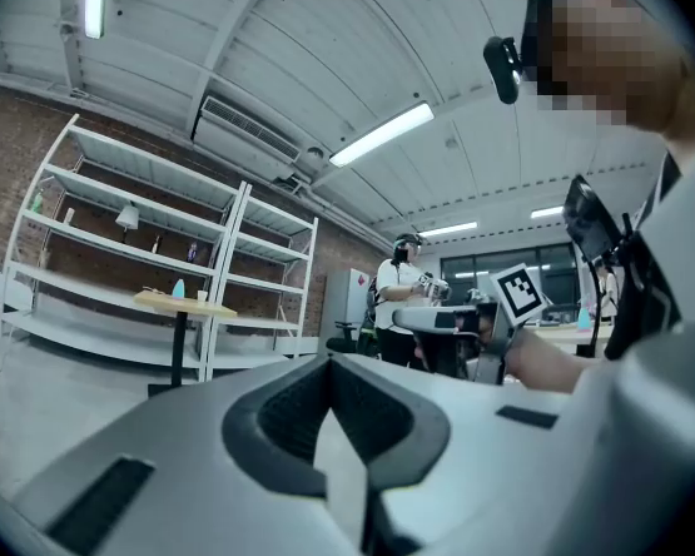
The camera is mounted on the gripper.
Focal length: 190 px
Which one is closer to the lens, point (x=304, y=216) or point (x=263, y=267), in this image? Point (x=263, y=267)
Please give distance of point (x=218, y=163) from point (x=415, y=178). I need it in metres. 2.9 meters
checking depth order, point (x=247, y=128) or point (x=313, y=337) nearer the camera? Point (x=247, y=128)
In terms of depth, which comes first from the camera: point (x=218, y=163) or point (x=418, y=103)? Point (x=418, y=103)
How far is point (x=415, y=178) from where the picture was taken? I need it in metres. 2.6 meters
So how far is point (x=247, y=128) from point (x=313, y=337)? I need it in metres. 3.1 meters
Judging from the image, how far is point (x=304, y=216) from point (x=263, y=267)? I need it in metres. 1.2 meters
